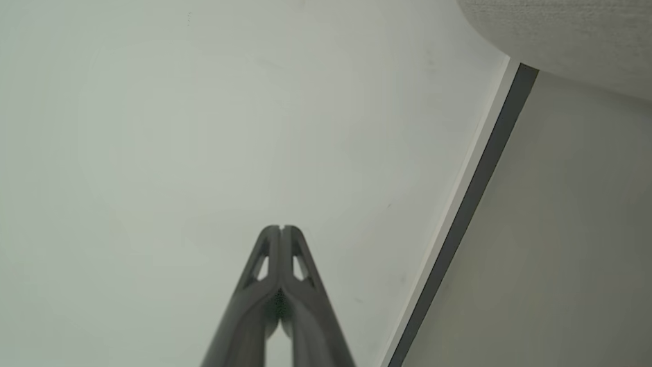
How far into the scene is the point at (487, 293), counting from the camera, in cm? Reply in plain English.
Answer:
The camera is separated from the point at (487, 293) by 72.4 cm.
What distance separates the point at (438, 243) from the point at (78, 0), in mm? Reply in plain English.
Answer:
The point at (438, 243) and the point at (78, 0) sit about 811 mm from each other.
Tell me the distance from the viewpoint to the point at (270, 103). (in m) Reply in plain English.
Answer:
The point at (270, 103) appears at a camera distance of 0.607 m.
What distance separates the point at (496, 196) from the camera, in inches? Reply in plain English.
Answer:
The point at (496, 196) lies at roughly 29.1 in from the camera.
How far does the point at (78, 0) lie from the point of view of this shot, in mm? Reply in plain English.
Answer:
Looking through the camera, the point at (78, 0) is about 489 mm away.
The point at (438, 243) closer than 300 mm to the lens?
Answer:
Nope.
